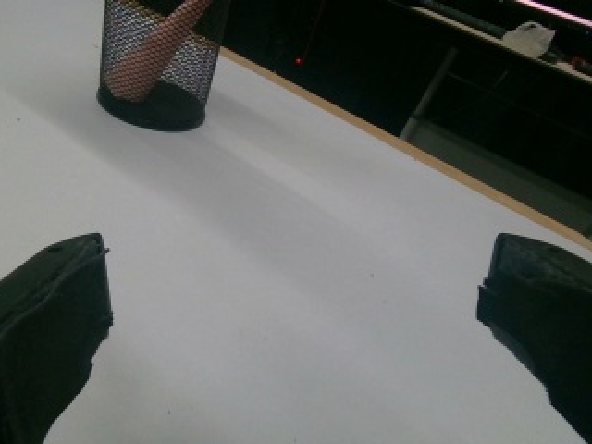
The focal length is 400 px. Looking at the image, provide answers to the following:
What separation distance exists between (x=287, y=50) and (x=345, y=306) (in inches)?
77.37

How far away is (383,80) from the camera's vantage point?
170.1cm

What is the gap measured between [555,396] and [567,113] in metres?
1.75

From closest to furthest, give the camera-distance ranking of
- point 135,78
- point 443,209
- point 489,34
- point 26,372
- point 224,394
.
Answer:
point 26,372 → point 224,394 → point 135,78 → point 443,209 → point 489,34

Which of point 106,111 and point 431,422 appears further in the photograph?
point 106,111

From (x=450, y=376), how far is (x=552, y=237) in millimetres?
249

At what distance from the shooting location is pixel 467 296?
0.26 m

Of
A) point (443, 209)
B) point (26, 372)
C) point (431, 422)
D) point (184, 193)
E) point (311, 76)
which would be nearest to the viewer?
point (26, 372)

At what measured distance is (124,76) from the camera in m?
0.26

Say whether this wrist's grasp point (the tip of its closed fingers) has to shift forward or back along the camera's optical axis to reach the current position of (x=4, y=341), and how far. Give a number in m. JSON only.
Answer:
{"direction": "back", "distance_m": 0.060}

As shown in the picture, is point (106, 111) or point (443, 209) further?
point (443, 209)

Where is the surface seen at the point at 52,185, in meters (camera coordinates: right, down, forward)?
(-0.127, -0.019, 0.199)

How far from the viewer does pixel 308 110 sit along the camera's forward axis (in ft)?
1.40

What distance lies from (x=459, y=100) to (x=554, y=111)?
0.32m

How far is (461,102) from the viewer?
1.64 metres

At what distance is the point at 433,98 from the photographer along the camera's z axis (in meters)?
1.63

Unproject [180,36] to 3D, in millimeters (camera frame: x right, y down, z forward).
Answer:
(-74, -118, 249)

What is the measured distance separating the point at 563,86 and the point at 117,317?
108.8 centimetres

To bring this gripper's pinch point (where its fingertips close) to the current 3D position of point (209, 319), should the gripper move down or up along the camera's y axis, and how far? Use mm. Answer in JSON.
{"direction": "down", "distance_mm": 34}

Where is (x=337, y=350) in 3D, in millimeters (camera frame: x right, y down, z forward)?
(19, 59, 186)

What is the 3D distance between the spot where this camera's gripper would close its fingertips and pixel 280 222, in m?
0.14

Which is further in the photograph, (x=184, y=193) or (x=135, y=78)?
(x=135, y=78)

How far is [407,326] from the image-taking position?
217mm

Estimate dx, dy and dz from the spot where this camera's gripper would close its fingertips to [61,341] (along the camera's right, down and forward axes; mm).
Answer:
(-40, 13, -45)

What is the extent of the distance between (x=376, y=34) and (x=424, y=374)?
174.0 centimetres

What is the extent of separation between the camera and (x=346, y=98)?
1.83 m

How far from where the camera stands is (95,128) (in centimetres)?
25.6
